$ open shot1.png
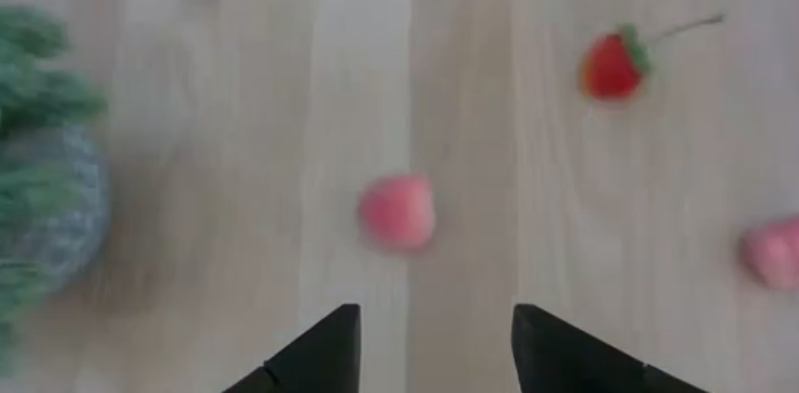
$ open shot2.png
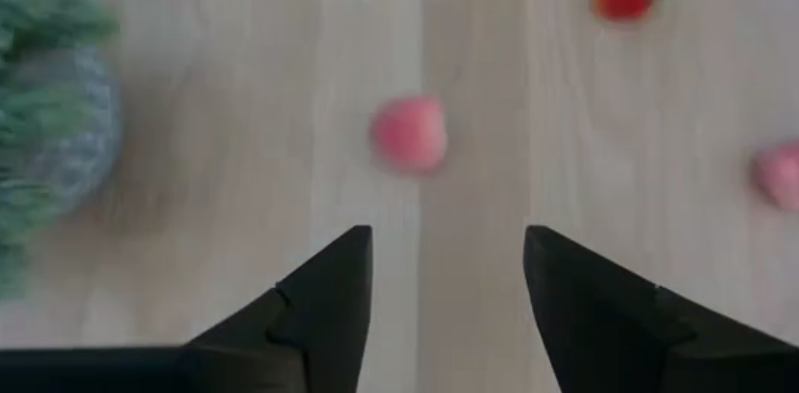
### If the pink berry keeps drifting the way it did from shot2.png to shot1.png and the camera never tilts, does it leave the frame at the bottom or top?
bottom

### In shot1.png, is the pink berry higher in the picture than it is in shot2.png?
no

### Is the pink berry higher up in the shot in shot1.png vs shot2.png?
no

